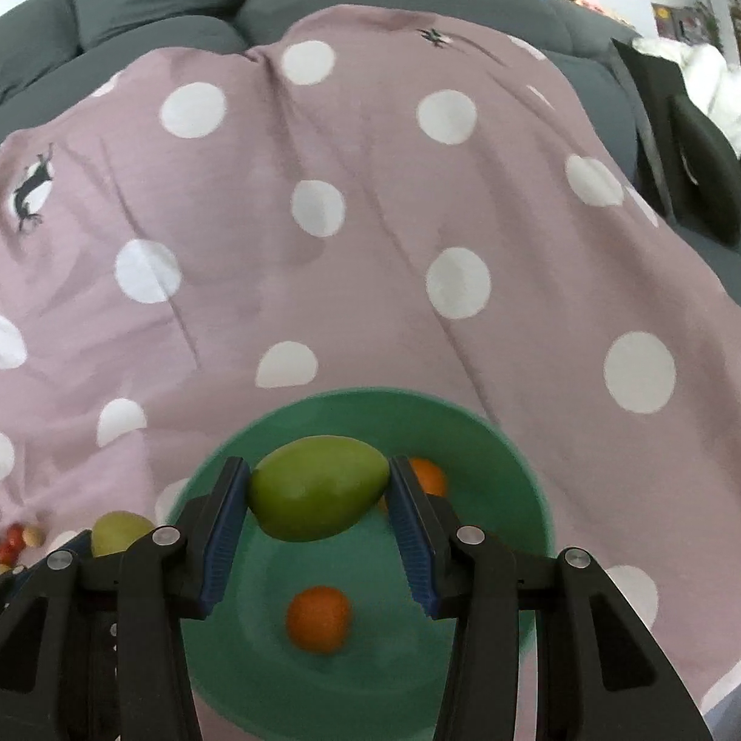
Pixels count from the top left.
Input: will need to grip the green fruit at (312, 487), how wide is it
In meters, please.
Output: About 0.044 m, judging by the image.
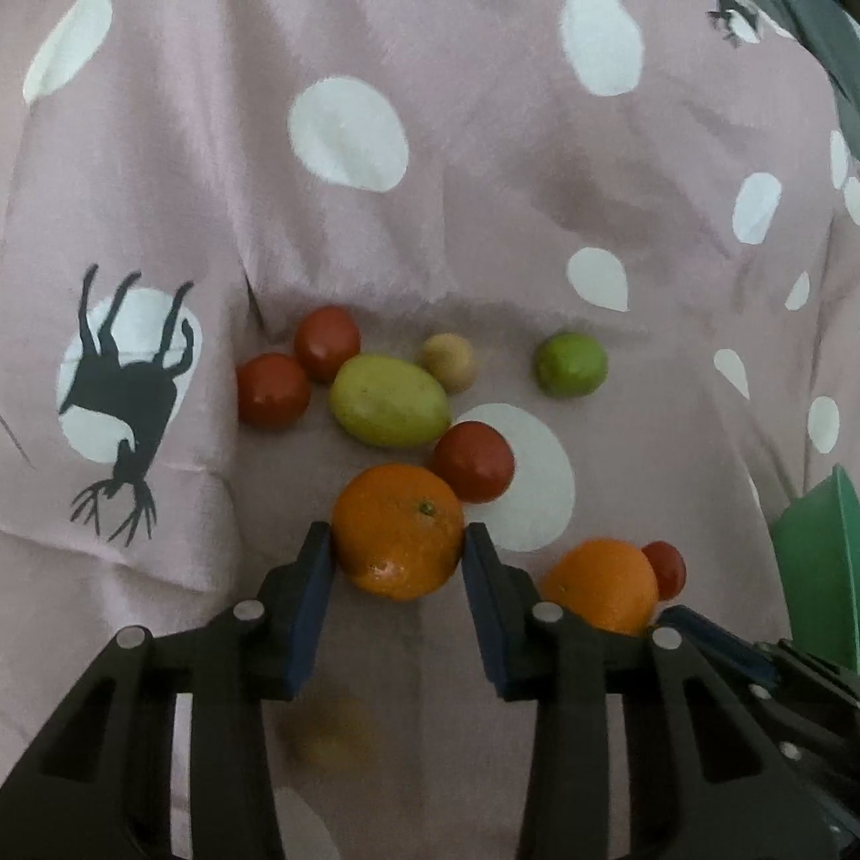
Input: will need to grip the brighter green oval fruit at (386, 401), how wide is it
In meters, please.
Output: About 0.032 m, judging by the image.
